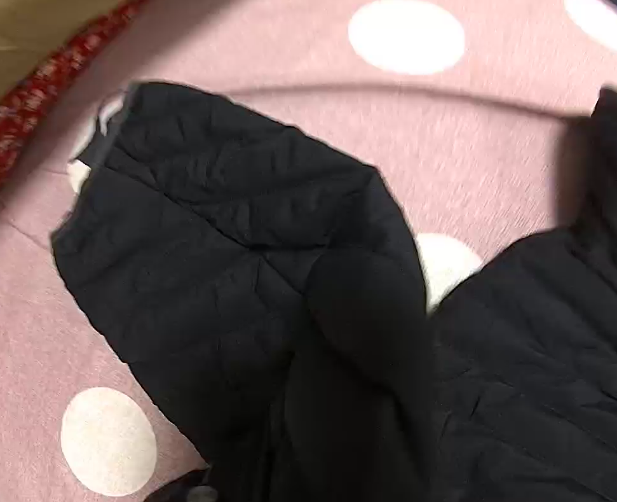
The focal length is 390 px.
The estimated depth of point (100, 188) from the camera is 19.7 cm.
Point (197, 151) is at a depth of 19.2 cm.
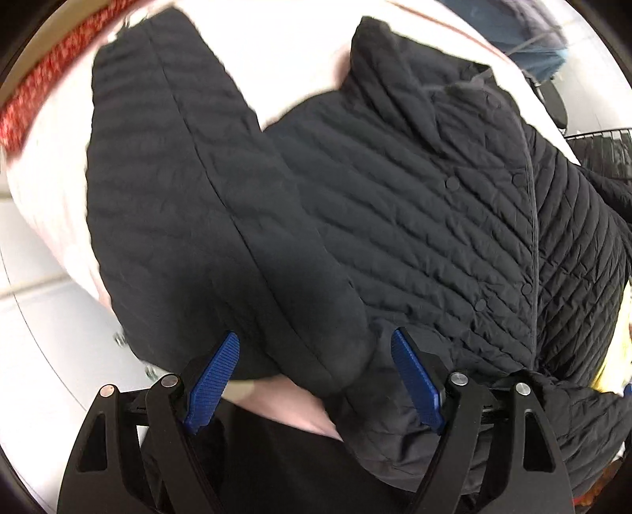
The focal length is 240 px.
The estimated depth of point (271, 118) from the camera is 16.6 cm.
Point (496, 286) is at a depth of 19.5 cm.
